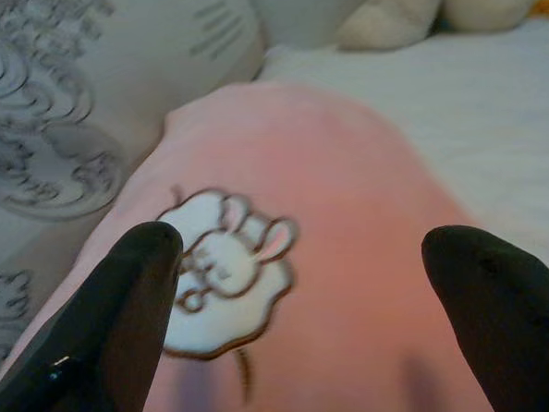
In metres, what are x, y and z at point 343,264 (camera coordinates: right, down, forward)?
(0.031, 0.027, 0.169)

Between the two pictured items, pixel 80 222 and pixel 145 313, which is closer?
pixel 145 313

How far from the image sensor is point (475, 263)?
0.080 metres

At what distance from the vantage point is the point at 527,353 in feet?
0.216

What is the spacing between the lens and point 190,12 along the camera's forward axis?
568 millimetres

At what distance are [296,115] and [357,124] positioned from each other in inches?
1.92

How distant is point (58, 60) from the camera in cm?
30.5

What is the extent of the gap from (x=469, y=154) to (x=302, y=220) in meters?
0.382

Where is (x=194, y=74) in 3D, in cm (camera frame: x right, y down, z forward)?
(-11.1, -18.3, 52.3)

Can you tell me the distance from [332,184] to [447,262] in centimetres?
12.8

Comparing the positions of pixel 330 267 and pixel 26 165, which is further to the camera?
pixel 26 165

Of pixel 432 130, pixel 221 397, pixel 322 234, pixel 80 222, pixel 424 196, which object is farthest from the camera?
pixel 432 130

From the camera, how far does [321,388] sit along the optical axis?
0.445 feet

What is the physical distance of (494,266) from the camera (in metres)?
0.075

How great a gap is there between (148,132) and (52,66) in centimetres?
10.3

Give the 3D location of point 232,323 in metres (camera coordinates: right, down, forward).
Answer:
(-0.017, 0.047, 0.151)

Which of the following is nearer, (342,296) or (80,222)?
(342,296)

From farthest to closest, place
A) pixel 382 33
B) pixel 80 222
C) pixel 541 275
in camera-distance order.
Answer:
pixel 382 33 > pixel 80 222 > pixel 541 275

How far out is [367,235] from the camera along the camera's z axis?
7.26 inches

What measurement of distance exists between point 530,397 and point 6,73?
330mm

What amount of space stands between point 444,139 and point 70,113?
1.506 feet

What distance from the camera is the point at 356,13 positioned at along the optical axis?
0.973 meters

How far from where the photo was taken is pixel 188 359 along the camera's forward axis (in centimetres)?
14.4
